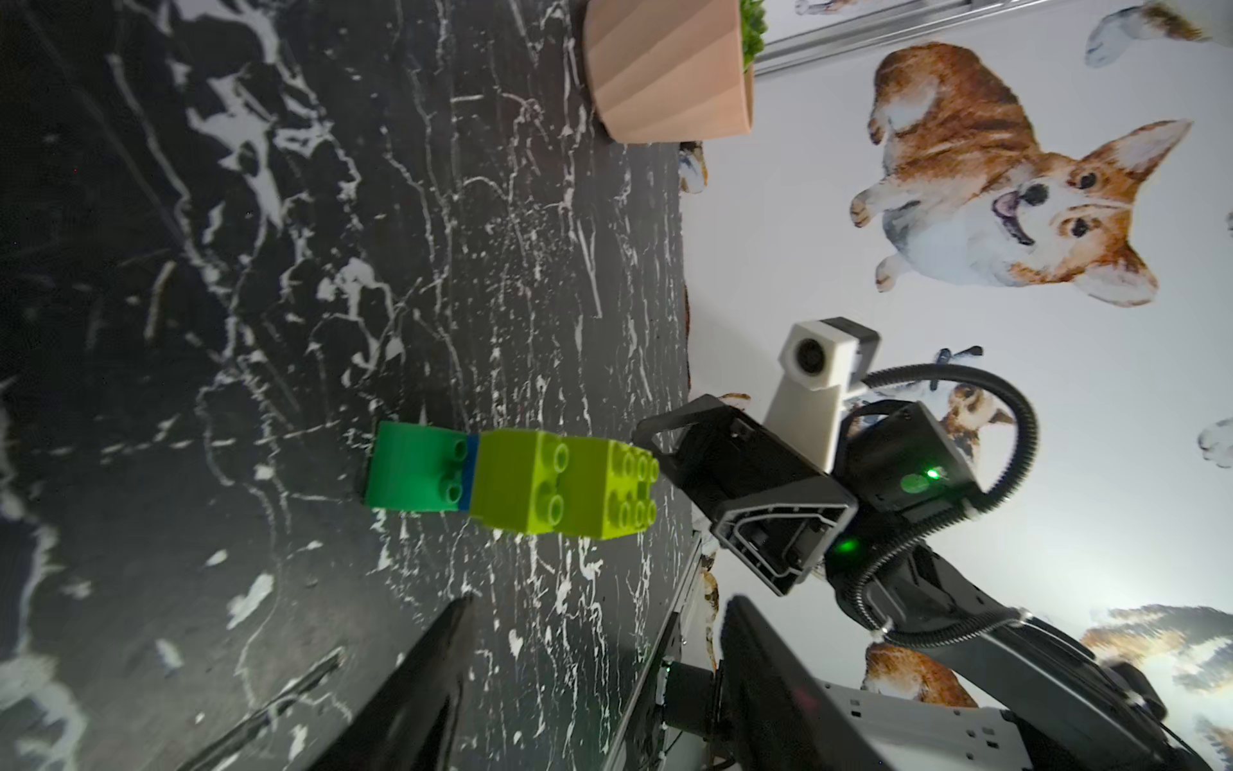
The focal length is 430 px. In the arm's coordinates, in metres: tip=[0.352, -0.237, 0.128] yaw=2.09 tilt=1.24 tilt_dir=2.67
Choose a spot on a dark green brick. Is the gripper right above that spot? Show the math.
Dark green brick: at (413, 470)
Where the gripper would land: (276, 557)
Error right in the image ~ 0.038 m
Error up in the image ~ 0.022 m
Image right, in the arm's axes = (cos(yaw), sin(yaw)) = (cos(2.09), sin(2.09)) = (-0.496, 0.868)
Image up, in the arm's axes = (-sin(yaw), cos(yaw)) = (-0.868, -0.496)
Move = error right * image right + error up * image up = 0.038 * (-0.496, 0.868) + 0.022 * (-0.868, -0.496) = (-0.038, 0.022) m
Goal = tip + move = (0.352, -0.237) + (-0.038, 0.022) = (0.314, -0.215) m
Length of the move = sqrt((-0.038)**2 + 0.022**2) = 0.044 m
Lined up (within 0.02 m)? 0.044 >= 0.02, so no
